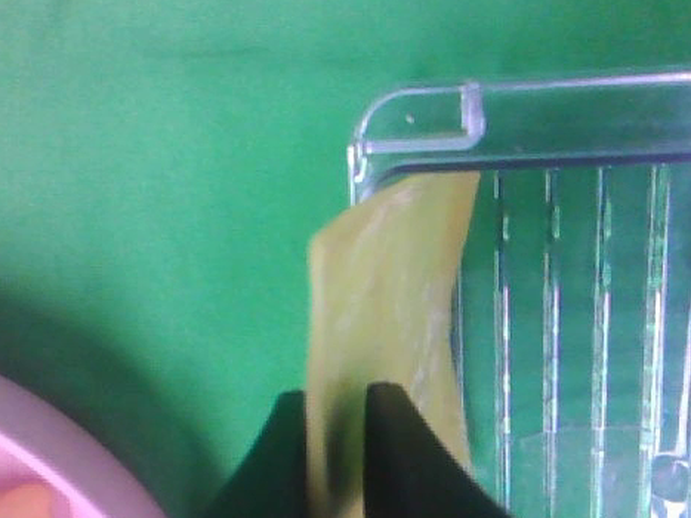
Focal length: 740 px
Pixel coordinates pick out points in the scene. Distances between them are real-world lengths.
The vector from the spot at pixel (486, 302) to the spot at pixel (659, 432) has a length of 5cm.
The scene depth at the spot at pixel (375, 394) is 11cm.
Seen from the camera, the spot at pixel (622, 499) lies at a depth of 19cm.
The spot at pixel (651, 176) lies at roughly 17cm from the camera.
The spot at pixel (486, 302) is at a depth of 18cm.
